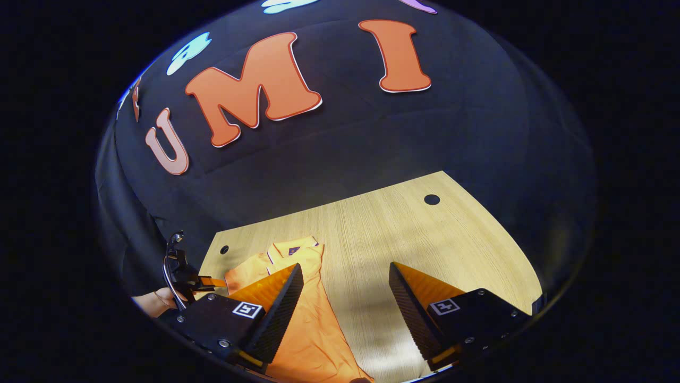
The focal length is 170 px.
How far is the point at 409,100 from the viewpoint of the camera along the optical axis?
14.49 inches

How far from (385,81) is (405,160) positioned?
11.57 inches

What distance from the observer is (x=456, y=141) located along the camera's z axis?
0.47 meters

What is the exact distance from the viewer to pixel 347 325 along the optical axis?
247mm

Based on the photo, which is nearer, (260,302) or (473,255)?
(260,302)

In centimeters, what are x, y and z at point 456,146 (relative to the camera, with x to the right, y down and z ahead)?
(41.4, -20.1, 48.9)

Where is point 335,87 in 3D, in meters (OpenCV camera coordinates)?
(-0.013, -0.294, 0.333)

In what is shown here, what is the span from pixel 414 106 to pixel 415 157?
0.662 ft

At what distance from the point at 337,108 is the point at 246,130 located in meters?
0.25

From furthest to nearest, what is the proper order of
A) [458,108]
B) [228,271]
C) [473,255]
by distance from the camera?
[228,271]
[458,108]
[473,255]

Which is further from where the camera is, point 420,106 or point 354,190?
point 354,190

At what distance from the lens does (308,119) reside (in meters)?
0.39

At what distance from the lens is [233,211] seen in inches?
23.90

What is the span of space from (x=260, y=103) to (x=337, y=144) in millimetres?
249

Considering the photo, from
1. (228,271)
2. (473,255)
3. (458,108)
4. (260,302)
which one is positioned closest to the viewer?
(260,302)

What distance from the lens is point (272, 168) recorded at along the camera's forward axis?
19.30 inches

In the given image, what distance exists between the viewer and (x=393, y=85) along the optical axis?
334mm

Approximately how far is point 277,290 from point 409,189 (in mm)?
557

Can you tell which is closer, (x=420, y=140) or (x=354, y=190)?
(x=420, y=140)

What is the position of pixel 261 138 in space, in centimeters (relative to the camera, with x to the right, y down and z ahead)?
(-21.8, -17.9, 41.0)

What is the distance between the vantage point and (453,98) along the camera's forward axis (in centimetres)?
35.2

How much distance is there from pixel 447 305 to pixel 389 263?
322 millimetres

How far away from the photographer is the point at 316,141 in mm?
447
